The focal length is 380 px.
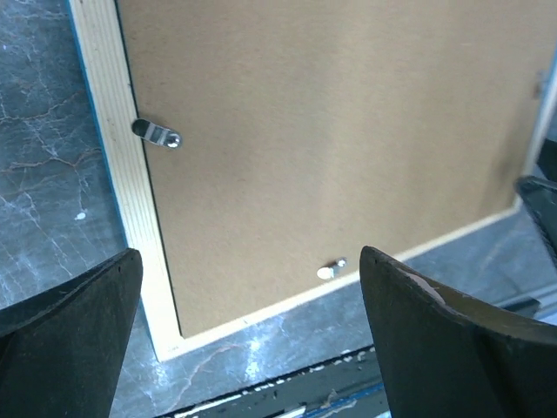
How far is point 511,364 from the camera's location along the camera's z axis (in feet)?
0.210

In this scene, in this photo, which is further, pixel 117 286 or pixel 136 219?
pixel 136 219

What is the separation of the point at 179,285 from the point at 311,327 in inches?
5.76

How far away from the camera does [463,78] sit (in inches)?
9.65

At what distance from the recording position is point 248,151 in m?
0.183

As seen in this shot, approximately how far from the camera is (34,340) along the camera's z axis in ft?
0.240

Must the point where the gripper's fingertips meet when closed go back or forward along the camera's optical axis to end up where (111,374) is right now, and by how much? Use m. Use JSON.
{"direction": "back", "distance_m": 0.035}

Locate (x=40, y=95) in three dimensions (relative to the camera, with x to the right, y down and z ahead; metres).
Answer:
(-0.096, -0.046, 0.145)

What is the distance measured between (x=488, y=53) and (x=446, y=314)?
0.226 metres

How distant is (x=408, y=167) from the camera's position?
251 millimetres

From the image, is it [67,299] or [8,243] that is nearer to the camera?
[67,299]

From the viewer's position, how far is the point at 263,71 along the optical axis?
17.1 cm

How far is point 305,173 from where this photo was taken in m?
0.208

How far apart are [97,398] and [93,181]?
101 millimetres

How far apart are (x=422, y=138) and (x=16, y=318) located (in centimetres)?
23.6

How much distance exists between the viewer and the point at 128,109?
0.146 m

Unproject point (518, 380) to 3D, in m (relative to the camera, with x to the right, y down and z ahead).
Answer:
(0.039, 0.028, 0.063)

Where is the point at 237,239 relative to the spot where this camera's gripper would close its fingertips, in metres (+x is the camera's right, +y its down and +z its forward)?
(-0.011, -0.003, 0.053)

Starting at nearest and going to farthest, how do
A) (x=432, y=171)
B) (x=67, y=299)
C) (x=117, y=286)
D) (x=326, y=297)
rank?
(x=67, y=299) < (x=117, y=286) < (x=432, y=171) < (x=326, y=297)

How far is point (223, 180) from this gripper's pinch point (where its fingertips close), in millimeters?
50

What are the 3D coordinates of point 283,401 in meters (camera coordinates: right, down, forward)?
(0.004, 0.167, 0.327)

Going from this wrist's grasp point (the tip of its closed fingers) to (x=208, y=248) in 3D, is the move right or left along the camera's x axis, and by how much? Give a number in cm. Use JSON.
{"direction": "left", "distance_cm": 2.5}

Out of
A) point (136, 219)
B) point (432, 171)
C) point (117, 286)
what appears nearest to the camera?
point (117, 286)

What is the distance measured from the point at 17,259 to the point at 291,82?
0.501ft

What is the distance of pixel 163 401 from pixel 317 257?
146mm

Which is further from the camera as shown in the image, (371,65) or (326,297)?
(326,297)

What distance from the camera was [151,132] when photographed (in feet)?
0.504
